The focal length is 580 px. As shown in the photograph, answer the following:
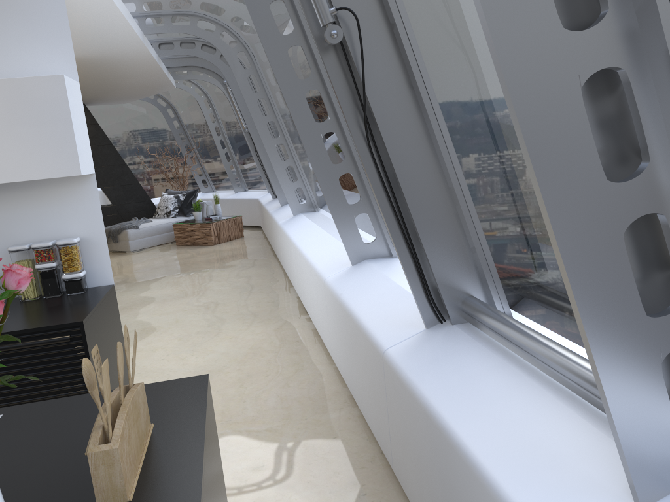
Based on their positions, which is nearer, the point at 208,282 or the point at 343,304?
the point at 343,304

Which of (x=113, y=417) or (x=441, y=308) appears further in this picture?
(x=441, y=308)

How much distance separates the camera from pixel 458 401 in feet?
6.35

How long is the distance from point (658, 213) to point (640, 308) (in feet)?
0.63

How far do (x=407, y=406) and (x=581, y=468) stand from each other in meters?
0.87

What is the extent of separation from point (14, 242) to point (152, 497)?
8.71 ft

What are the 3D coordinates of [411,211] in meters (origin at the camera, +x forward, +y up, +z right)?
(2.38, 0.16, 0.31)

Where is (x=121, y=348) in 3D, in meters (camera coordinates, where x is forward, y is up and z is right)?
(1.34, -0.23, -0.49)

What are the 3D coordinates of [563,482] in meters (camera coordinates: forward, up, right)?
(1.42, -0.56, 0.56)

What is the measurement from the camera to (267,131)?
23.6 ft

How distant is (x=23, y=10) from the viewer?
3175 mm

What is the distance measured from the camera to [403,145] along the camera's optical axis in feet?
7.63

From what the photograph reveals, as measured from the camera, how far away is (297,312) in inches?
219

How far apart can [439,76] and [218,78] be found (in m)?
8.51

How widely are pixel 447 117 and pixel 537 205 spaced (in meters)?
0.56

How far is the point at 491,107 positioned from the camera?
5.93 feet

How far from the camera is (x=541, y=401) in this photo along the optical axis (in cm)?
175

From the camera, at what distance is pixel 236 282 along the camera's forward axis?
7.20m

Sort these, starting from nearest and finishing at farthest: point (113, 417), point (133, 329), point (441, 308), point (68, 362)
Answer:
point (113, 417) < point (441, 308) < point (68, 362) < point (133, 329)

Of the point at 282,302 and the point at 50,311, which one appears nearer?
the point at 50,311

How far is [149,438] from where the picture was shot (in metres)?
1.47

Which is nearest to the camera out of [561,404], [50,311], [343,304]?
[561,404]

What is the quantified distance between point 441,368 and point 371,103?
106 centimetres
